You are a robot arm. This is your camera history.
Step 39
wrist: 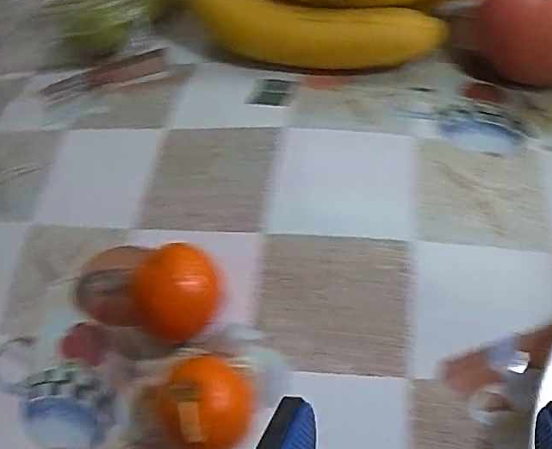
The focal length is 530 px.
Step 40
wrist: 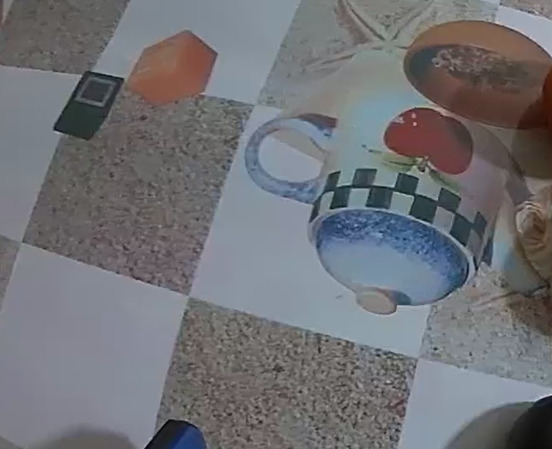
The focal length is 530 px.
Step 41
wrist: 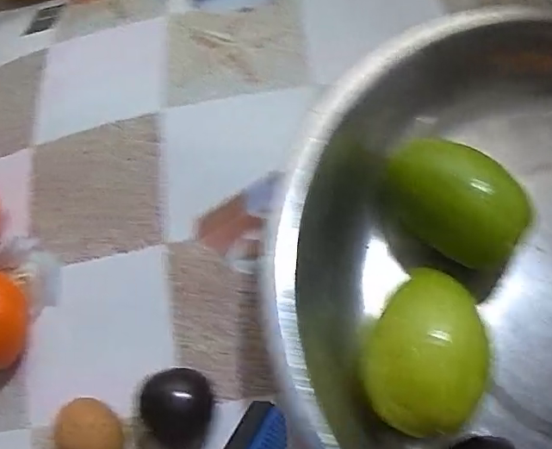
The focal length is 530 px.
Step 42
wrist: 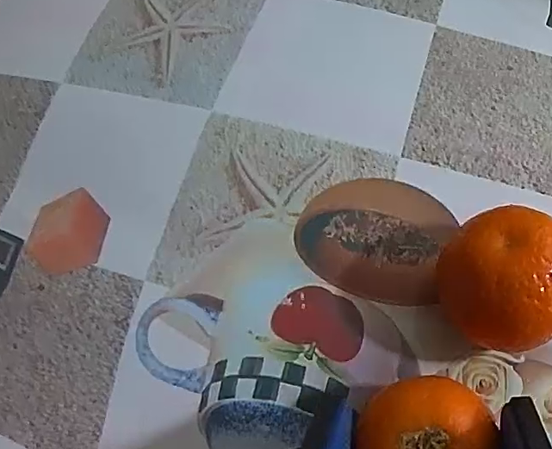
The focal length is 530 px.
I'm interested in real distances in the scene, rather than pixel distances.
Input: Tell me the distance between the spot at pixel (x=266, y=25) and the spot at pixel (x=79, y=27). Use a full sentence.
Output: The 3D distance between the spot at pixel (x=266, y=25) and the spot at pixel (x=79, y=27) comes to 0.082 m.
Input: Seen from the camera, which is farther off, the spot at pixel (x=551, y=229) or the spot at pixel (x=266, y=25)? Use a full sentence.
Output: For the spot at pixel (x=551, y=229) versus the spot at pixel (x=266, y=25), the deeper object is the spot at pixel (x=266, y=25).
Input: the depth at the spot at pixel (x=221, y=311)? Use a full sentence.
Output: The camera's distance to the spot at pixel (x=221, y=311) comes out to 0.156 m.
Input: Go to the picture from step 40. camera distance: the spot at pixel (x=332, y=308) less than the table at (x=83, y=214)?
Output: yes
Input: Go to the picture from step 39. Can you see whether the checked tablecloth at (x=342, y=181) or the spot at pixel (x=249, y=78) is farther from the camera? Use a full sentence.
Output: Looking at the checked tablecloth at (x=342, y=181) and the spot at pixel (x=249, y=78), the one further back is the spot at pixel (x=249, y=78).
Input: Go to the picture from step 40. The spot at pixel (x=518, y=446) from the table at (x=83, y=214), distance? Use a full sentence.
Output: distance from the spot at pixel (x=518, y=446) to the table at (x=83, y=214) is roughly 0.144 m
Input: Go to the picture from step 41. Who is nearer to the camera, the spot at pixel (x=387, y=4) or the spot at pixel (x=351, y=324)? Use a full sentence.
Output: Of the spot at pixel (x=387, y=4) and the spot at pixel (x=351, y=324), the lower depth value goes to the spot at pixel (x=351, y=324).
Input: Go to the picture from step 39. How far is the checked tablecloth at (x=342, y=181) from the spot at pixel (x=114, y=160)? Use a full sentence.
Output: A straight line from the checked tablecloth at (x=342, y=181) to the spot at pixel (x=114, y=160) would be 0.127 m long.
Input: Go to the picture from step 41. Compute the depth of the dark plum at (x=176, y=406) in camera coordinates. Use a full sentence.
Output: The picture puts the dark plum at (x=176, y=406) at a depth of 0.159 m.
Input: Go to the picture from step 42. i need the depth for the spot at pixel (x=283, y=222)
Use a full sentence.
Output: Along the camera's viewing axis, the spot at pixel (x=283, y=222) is 0.165 m out.
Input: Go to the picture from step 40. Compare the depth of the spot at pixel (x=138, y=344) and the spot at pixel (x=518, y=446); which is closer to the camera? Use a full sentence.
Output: Between the spot at pixel (x=138, y=344) and the spot at pixel (x=518, y=446), the one more in the foreground is the spot at pixel (x=518, y=446).
